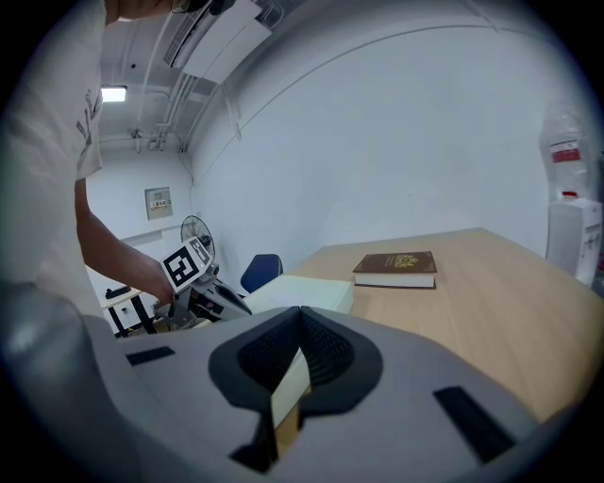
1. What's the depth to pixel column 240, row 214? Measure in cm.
Approx. 154.9 cm.
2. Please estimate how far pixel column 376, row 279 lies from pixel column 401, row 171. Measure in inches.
Approx. 26.2 in.
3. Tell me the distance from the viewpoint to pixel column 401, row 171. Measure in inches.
Approx. 25.8 in.
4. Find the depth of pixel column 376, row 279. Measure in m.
Approx. 0.361 m.
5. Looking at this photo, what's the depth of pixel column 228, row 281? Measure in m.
Approx. 2.193 m.
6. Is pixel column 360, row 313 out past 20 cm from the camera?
Yes.
